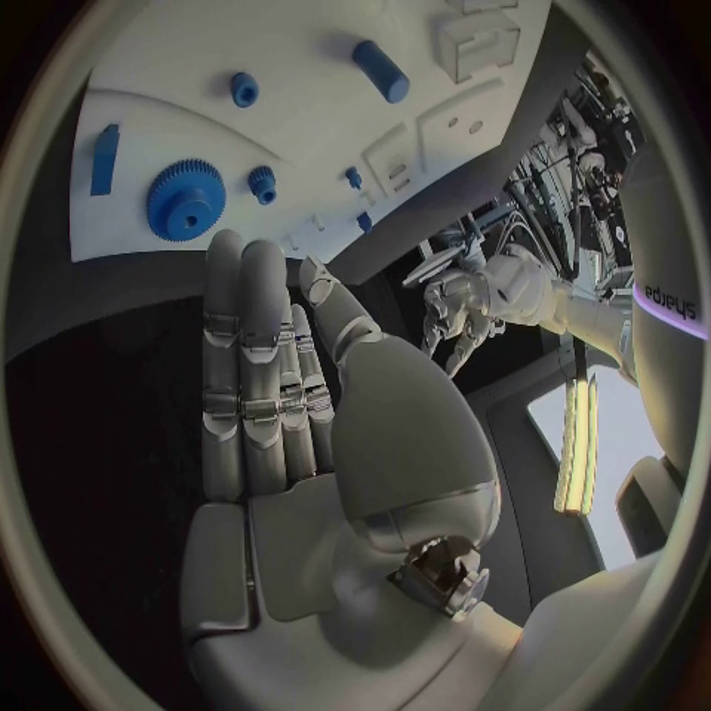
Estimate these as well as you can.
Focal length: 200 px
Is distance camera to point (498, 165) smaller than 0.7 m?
Yes.
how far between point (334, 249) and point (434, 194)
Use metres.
Approximately 0.225 m.
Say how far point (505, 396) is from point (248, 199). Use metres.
Approximately 2.831 m.
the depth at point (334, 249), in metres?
Approximately 0.359 m.
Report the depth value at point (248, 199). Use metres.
Approximately 0.147 m.
